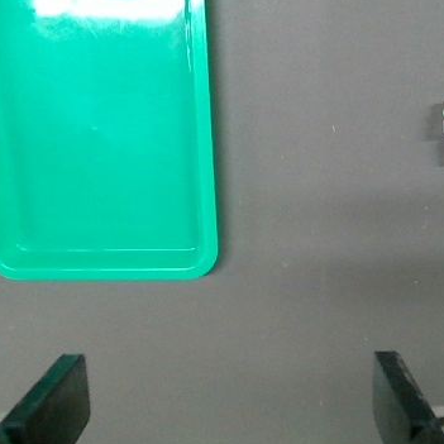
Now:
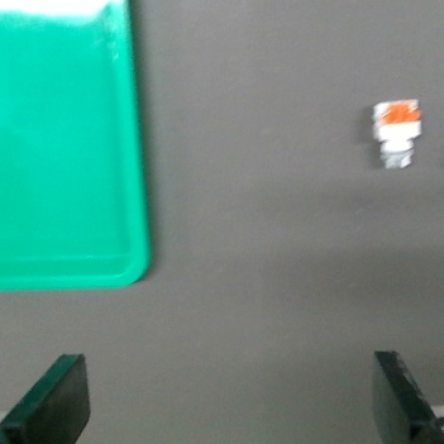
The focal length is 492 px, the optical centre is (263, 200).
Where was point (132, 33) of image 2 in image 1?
[207, 33]
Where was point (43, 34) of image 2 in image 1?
[124, 36]
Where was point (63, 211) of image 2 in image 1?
[137, 205]
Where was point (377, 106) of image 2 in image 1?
out of view
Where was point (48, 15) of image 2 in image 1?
[129, 17]
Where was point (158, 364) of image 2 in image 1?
[223, 356]
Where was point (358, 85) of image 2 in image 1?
[428, 83]
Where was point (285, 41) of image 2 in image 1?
[356, 39]
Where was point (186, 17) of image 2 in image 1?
[260, 17]
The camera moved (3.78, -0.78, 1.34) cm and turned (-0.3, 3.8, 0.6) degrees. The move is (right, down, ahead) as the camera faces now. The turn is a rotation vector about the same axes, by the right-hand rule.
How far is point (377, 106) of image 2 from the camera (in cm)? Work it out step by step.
In image 1: out of view, so can't triangulate
Depth ≈ 49.3 cm
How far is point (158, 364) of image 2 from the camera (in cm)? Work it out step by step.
In image 1: (223, 356)
Lens distortion: small
Without the rotation = (223, 356) rotated by (0.3, -3.8, -0.6) degrees = (192, 355)
Shift in x = 192 − 158 = 34 px
Pixels from centre = 192 − 263 = -71 px
Depth = (focal length × move right − pixels from centre × move ahead) ÷ shift = (492 × 3.78 − (-71) × 1.34) ÷ 34 = (1859.76 − (-95.14)) ÷ 34 = 1954.9 ÷ 34 = 57.5 cm
